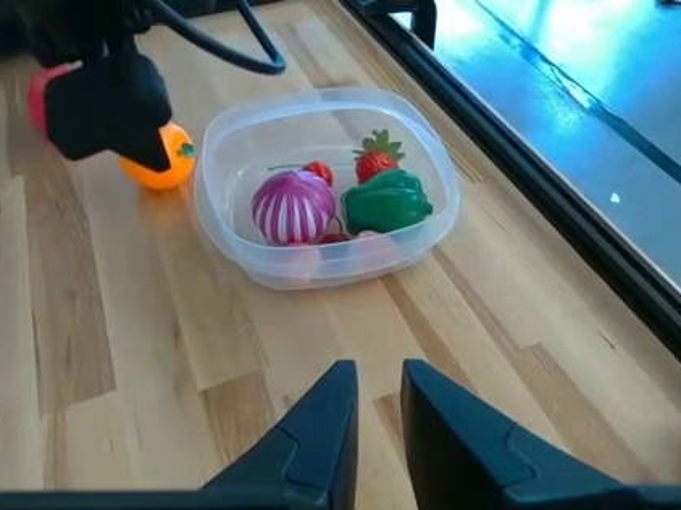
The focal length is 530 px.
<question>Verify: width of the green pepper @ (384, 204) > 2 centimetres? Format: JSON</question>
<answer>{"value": true}</answer>
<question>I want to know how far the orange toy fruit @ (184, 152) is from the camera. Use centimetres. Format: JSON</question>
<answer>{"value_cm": 39.8}</answer>
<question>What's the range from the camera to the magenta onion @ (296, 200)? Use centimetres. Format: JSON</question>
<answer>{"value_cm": 34.7}</answer>
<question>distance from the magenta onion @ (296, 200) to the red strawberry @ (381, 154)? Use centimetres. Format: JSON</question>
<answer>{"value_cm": 8.0}</answer>
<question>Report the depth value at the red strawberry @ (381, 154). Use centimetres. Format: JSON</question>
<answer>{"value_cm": 38.2}</answer>
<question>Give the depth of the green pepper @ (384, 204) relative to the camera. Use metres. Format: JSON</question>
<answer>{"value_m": 0.346}</answer>
